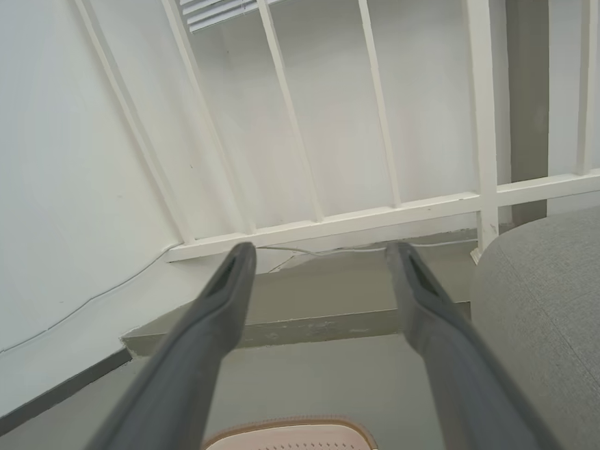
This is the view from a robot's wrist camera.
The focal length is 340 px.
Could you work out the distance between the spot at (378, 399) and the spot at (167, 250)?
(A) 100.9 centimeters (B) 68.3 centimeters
(B) 68.3 centimeters
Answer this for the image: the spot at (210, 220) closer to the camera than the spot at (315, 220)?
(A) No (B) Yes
(A) No
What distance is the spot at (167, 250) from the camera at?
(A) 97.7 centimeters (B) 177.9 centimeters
(A) 97.7 centimeters
